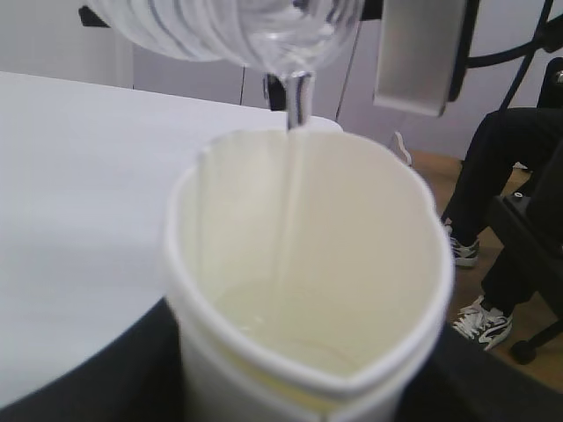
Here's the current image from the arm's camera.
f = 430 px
Query: depth check: point (193, 73) vs point (560, 342), which is farther
Result: point (193, 73)
Query: Quick one: depth of point (508, 335), in meters? Just the number.
Result: 1.19
Query: What is the Euclidean distance between point (452, 360) and point (4, 124), in meters? Just the number.
Result: 0.45
Query: Work out how far point (482, 113) is from the camera's viewpoint. Answer in meters. Just the number.
Result: 2.07
